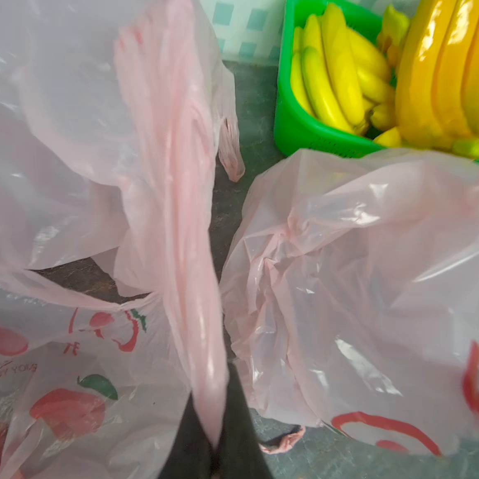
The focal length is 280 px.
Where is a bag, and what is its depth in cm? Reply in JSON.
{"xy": [401, 269], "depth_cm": 15.4}
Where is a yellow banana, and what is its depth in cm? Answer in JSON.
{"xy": [341, 64], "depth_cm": 36.7}
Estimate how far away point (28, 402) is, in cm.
23.7
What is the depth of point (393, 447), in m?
0.181
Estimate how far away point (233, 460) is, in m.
0.060
